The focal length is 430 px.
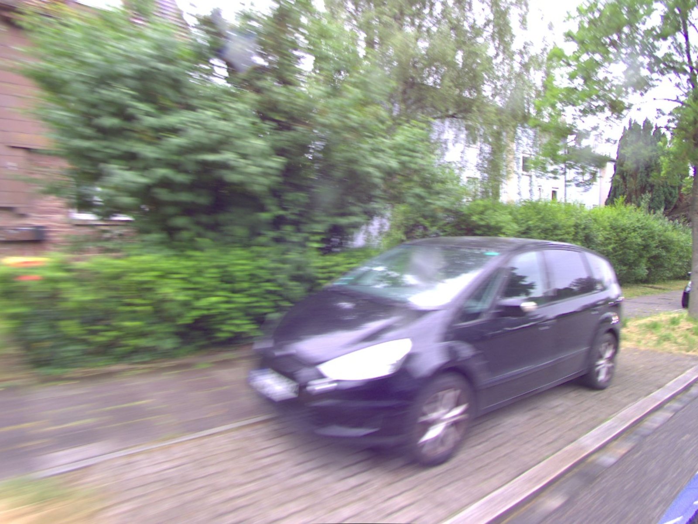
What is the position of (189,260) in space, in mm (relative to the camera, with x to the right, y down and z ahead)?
(-1959, -17, 5426)

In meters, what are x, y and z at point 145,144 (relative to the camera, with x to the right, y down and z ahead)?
(-2.63, -1.46, 5.68)

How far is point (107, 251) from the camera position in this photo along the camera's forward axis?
6293 millimetres

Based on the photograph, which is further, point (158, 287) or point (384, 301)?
point (158, 287)

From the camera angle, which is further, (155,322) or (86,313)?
(155,322)

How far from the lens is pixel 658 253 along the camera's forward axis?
20.6 meters

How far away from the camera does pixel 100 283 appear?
498 centimetres

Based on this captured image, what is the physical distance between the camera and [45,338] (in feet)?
15.6

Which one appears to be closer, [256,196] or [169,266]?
[169,266]

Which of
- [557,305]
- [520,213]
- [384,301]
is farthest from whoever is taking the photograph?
[520,213]

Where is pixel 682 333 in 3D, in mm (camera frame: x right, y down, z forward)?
(5996, 1238, 7578)

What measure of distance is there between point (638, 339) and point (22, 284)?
9203 mm

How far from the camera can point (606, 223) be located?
16.4m

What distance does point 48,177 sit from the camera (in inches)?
240

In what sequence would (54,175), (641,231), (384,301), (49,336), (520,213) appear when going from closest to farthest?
(384,301), (49,336), (54,175), (520,213), (641,231)

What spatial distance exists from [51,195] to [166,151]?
198 cm

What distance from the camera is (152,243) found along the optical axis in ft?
18.4

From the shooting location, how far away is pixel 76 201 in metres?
5.94

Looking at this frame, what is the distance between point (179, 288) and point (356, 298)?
2755 millimetres

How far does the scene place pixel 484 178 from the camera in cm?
1304

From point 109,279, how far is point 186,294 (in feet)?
2.82

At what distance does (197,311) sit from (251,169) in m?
1.77

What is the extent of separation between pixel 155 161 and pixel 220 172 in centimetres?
102
